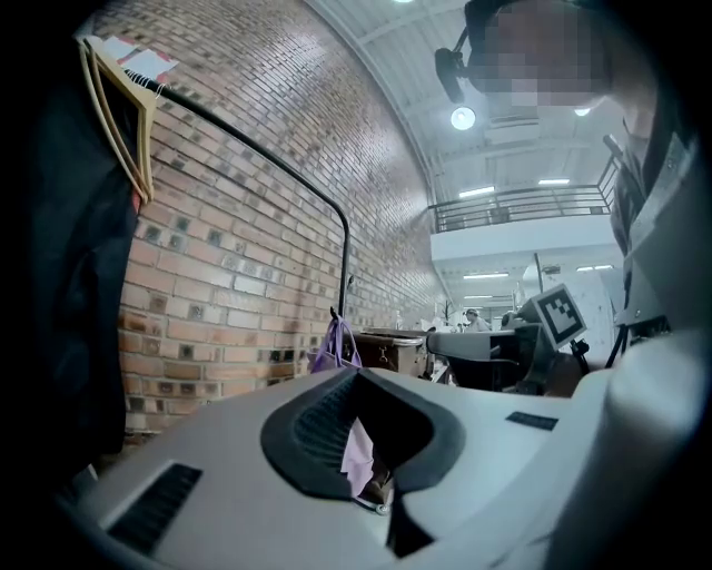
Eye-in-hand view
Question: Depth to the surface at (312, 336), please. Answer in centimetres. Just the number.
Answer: 77.3

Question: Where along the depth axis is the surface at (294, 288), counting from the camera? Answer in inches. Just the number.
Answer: 27.9

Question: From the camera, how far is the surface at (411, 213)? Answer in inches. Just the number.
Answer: 96.7

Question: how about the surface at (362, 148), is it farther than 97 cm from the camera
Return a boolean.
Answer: true

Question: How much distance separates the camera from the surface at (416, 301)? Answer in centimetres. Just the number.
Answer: 239.9

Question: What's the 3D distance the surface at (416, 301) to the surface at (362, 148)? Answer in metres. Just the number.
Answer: 2.033

